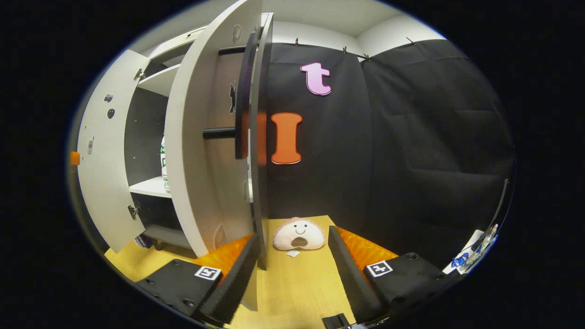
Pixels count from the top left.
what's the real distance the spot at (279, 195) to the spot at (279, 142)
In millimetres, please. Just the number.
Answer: 353
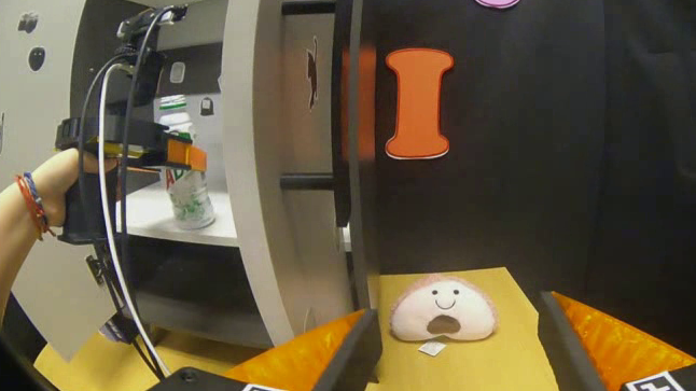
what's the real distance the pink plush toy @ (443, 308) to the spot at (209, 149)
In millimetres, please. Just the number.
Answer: 631
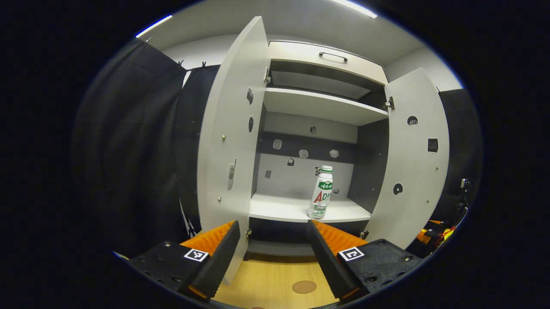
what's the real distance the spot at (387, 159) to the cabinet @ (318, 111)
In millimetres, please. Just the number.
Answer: 386
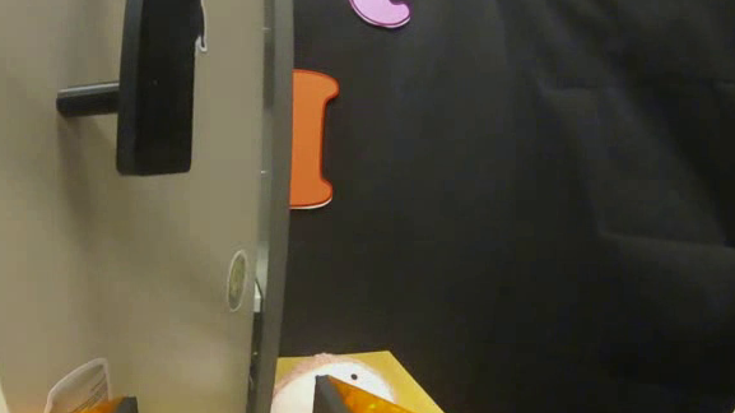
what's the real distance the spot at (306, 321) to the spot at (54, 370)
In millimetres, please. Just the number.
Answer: 840
